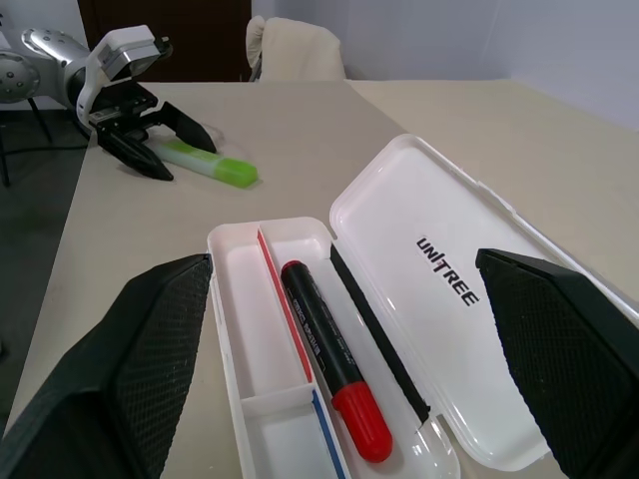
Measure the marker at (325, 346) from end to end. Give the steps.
Real size ≈ 12.9 cm
Opposite edges: (284, 266), (383, 460)
Size in the image = sqrt((383 - 284)^2 + (460 - 266)^2) = 218 px
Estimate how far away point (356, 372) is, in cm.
21.0
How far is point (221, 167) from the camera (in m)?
0.37
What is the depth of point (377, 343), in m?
0.24
